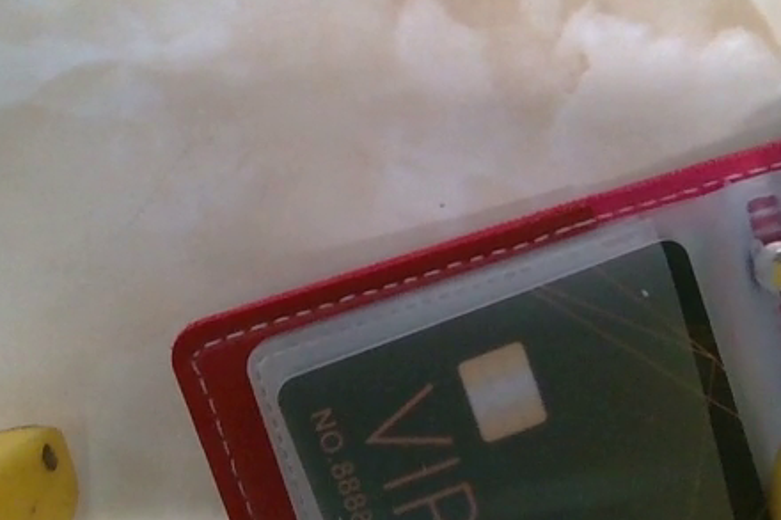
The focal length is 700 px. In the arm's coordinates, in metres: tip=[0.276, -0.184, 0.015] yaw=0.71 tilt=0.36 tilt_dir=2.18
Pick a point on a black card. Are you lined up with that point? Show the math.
Black card: at (529, 464)
Spot straight below the gripper: (420, 468)
Error right in the picture ≈ 0.013 m
Error up in the picture ≈ 0.005 m
Picture right, in the arm's axes = (cos(yaw), sin(yaw)) = (cos(0.71), sin(0.71)) = (0.758, 0.652)
Picture up, in the arm's axes = (-sin(yaw), cos(yaw)) = (-0.652, 0.758)
Move = error right × picture right + error up × picture up = 0.013 × (0.758, 0.652) + 0.005 × (-0.652, 0.758) = (0.007, 0.012) m
New position = tip + move = (0.276, -0.184) + (0.007, 0.012) = (0.283, -0.172) m
Distance to move = √(0.007² + 0.012²) = 0.014 m
Lined up (within 0.02 m)? 0.014 < 0.02, so yes
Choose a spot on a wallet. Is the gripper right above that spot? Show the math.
Wallet: at (519, 425)
Spot straight below the gripper: (420, 468)
Error right in the picture ≈ 0.012 m
Error up in the picture ≈ 0.009 m
Picture right, in the arm's axes = (cos(yaw), sin(yaw)) = (cos(0.71), sin(0.71)) = (0.758, 0.652)
Picture up, in the arm's axes = (-sin(yaw), cos(yaw)) = (-0.652, 0.758)
Move = error right × picture right + error up × picture up = 0.012 × (0.758, 0.652) + 0.009 × (-0.652, 0.758) = (0.003, 0.015) m
New position = tip + move = (0.276, -0.184) + (0.003, 0.015) = (0.279, -0.169) m
Distance to move = √(0.003² + 0.015²) = 0.015 m
Lined up (within 0.02 m)? 0.015 < 0.02, so yes
